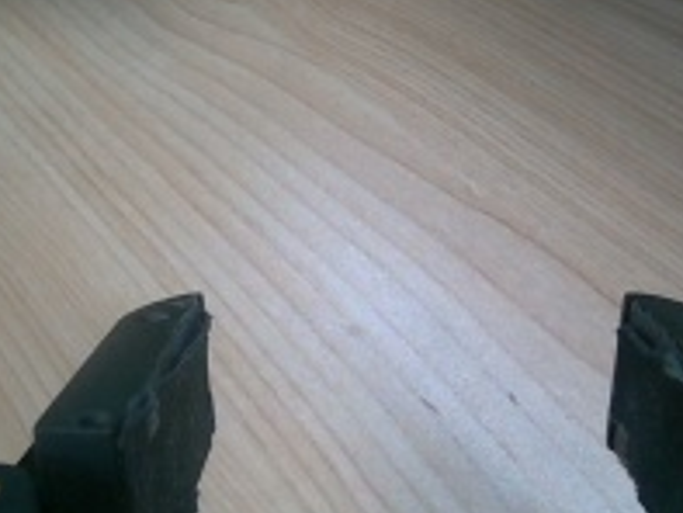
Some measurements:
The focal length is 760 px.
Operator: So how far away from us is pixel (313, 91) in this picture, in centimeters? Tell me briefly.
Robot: Measured from the camera, pixel (313, 91) is 21.5 cm away.
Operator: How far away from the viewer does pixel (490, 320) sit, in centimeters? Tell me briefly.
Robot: Looking through the camera, pixel (490, 320) is about 16.9 cm away.
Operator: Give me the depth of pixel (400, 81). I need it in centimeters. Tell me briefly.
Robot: Pixel (400, 81) is at a depth of 21.2 cm.
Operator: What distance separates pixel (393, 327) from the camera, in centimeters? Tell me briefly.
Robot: The distance from the camera to pixel (393, 327) is 17.2 cm.
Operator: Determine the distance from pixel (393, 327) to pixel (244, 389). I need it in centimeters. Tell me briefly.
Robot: The segment joining pixel (393, 327) and pixel (244, 389) has a length of 3.7 cm.
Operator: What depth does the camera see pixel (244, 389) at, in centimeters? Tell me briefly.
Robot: Pixel (244, 389) sits 16.9 cm from the camera.
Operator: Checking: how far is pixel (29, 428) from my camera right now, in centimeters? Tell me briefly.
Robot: The distance between the lens and pixel (29, 428) is 17.3 cm.
